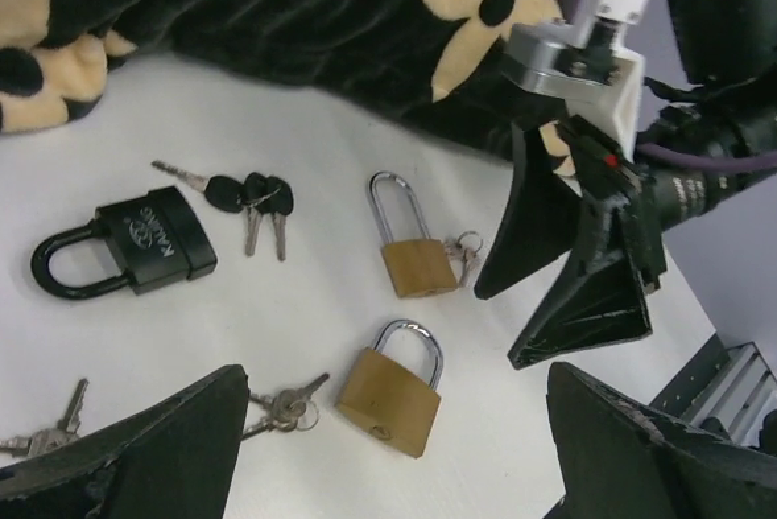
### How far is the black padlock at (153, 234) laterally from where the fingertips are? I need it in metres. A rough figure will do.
left: 0.14 metres

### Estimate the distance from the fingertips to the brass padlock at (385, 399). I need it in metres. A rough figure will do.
0.19 metres

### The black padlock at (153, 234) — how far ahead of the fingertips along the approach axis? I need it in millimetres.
137 millimetres

